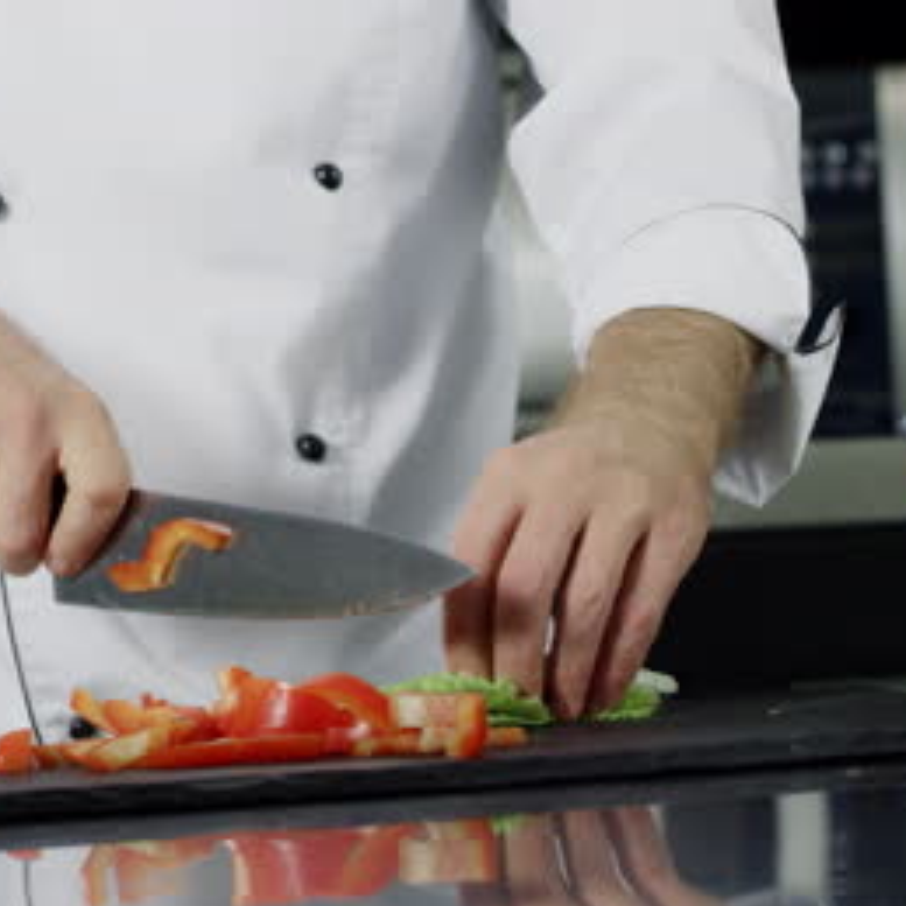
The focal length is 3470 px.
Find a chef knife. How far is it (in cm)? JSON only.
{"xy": [264, 564], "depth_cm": 163.6}
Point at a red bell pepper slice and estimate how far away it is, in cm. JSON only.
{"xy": [236, 753], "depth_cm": 149.5}
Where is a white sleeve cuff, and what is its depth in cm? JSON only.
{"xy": [743, 299], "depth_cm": 179.5}
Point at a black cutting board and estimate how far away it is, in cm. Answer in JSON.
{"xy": [533, 760], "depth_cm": 144.8}
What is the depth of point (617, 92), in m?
1.924
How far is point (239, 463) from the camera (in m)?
1.891
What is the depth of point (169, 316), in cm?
189.0
